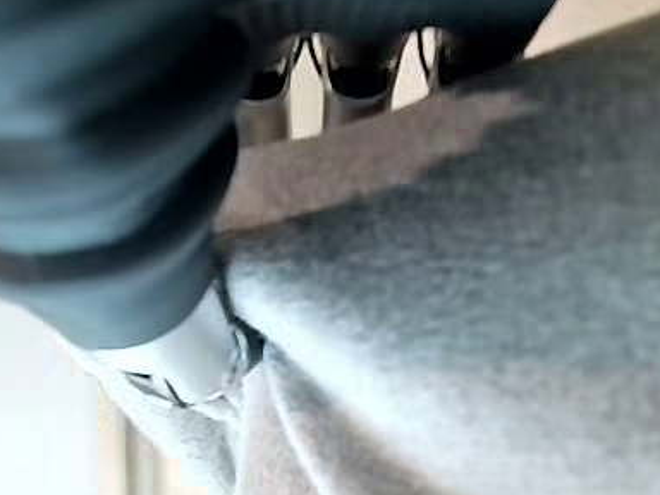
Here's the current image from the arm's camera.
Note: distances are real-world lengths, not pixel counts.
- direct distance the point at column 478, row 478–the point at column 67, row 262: 6.7cm
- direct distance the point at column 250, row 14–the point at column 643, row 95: 5.1cm
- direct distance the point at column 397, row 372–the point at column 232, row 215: 4.1cm
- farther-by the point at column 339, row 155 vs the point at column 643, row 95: 2.2cm
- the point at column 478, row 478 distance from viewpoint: 8.3cm
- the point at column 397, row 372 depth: 8.6cm
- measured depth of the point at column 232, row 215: 10.1cm
